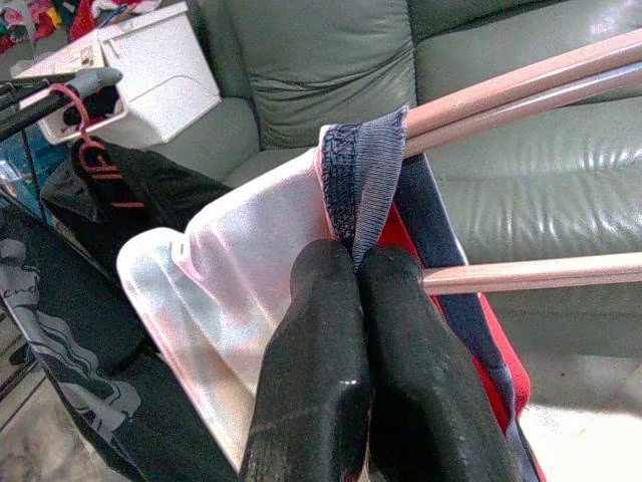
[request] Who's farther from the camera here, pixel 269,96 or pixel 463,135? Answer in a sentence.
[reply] Between pixel 269,96 and pixel 463,135, the one lying at greater depth is pixel 269,96.
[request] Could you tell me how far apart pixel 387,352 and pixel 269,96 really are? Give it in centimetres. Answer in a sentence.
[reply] Pixel 269,96 lies at a distance from pixel 387,352 of about 114.7 centimetres.
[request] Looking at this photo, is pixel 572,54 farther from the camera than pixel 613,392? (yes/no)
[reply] no
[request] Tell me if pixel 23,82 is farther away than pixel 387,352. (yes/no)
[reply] yes
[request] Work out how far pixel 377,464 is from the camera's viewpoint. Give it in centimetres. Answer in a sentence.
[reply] In this image, the depth of pixel 377,464 is roughly 6.4 centimetres.
